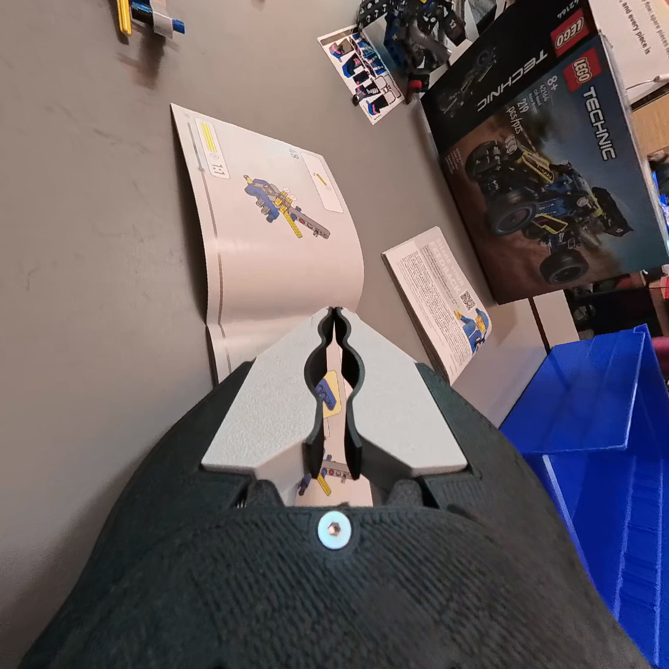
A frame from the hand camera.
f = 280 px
What's the distance to the set box located at (543, 174) from the camera position? [centimeters] Answer in JSON. -> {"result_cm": 26.8}
Is the surface at (183, 597) nearer the camera than the instruction booklet located at (275, 231), or is it the reverse? Answer in JSON. -> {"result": "surface at (183, 597)"}
How far does the surface at (163, 155) lie from the point of view of this shot? [centimeters] Answer in JSON. -> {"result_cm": 15.0}
Checking: how far is the surface at (178, 310) from my camera right now? [centimeters] Answer in JSON. -> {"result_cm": 14.2}
